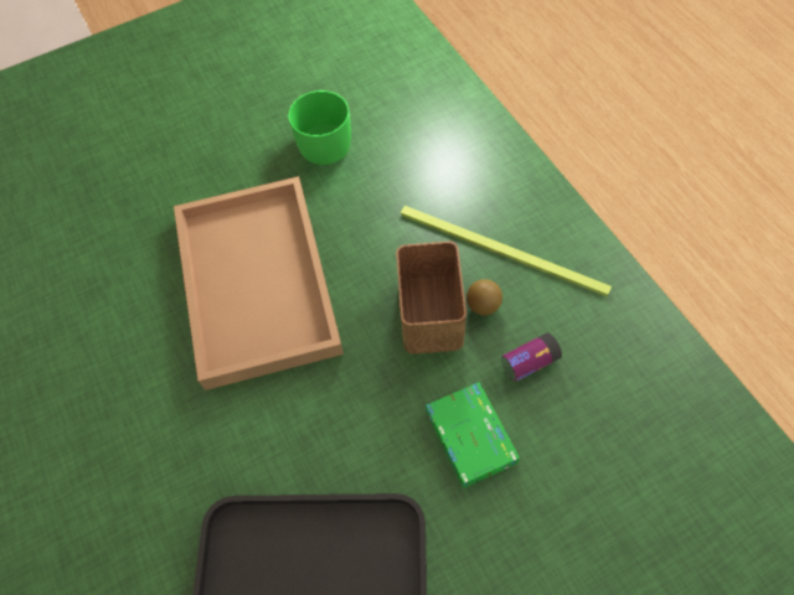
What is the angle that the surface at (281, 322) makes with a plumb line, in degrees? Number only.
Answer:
90
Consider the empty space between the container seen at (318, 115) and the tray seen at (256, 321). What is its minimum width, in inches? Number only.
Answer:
1.7
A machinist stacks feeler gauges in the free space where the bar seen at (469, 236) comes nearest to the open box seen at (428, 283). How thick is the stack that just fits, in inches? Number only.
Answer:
2.1
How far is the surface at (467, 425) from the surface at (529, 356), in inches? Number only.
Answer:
4.1
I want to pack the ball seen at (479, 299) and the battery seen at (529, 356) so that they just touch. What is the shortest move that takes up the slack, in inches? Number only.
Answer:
2.1
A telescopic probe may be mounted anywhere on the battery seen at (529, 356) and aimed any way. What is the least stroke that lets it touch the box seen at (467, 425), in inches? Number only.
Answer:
1.5
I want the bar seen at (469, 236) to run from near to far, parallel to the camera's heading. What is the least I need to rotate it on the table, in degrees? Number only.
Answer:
58
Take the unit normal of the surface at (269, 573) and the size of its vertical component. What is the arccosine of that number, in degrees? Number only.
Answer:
0
